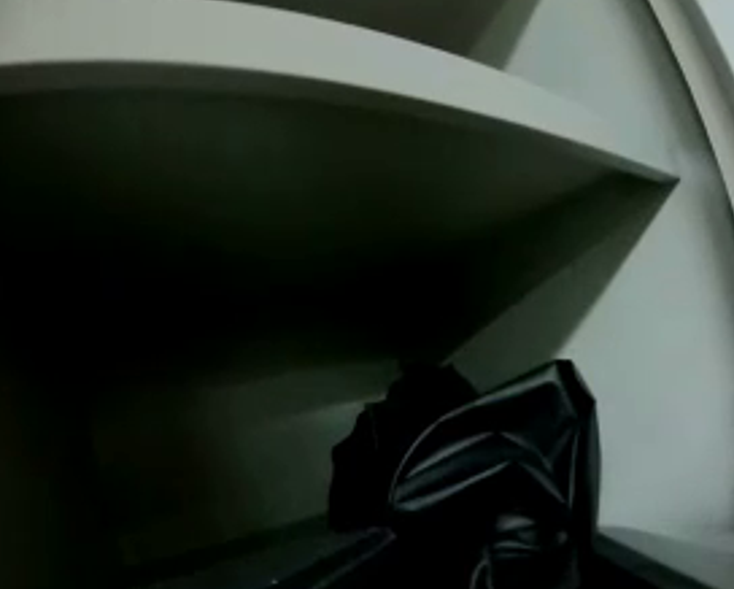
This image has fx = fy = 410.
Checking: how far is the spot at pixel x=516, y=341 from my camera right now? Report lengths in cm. Depth: 26.5 centimetres.
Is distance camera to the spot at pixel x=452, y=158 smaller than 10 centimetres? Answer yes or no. No.
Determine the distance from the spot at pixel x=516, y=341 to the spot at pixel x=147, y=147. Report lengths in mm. Somewhere around 235 millimetres.
